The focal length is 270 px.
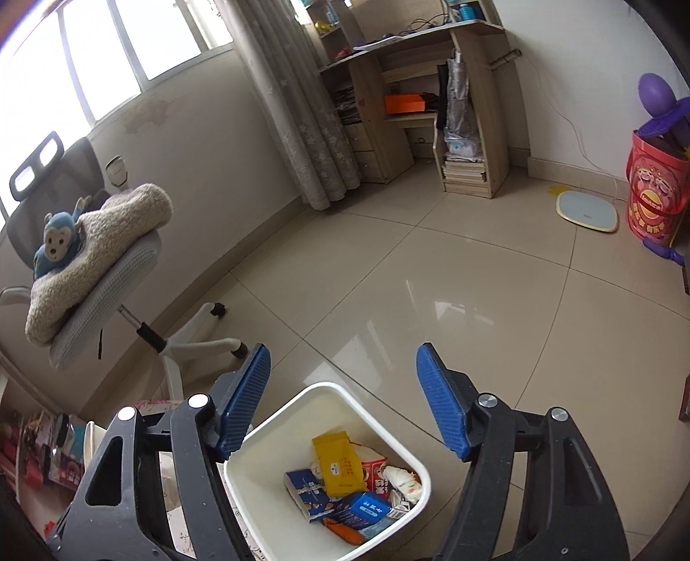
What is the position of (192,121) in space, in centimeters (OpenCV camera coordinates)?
(-73.0, -76.9, 94.5)

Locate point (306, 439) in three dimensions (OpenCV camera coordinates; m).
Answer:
(-0.061, 0.246, 0.363)

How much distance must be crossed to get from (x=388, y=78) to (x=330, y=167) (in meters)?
0.61

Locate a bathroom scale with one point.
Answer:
(587,212)

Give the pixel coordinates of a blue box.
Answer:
(367,512)

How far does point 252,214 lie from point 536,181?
1406 millimetres

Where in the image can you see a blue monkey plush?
(54,242)

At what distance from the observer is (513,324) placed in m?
0.55

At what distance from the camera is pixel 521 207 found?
32.56 inches

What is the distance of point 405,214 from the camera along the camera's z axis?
106.9cm

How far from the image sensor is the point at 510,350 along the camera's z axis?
51.0 centimetres

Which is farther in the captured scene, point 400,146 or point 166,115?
point 400,146

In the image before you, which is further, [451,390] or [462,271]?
[462,271]

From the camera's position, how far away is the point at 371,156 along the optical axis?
1261mm

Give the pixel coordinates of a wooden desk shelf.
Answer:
(431,108)

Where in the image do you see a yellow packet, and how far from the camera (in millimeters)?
(339, 464), 372 millimeters

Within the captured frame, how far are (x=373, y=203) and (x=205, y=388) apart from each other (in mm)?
1077

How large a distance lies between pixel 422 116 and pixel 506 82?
45.6cm

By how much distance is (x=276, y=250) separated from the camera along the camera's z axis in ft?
4.13

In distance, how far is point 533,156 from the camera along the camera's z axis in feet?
2.81

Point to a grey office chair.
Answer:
(108,294)

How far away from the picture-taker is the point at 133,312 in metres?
1.02

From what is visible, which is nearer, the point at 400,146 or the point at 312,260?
the point at 312,260
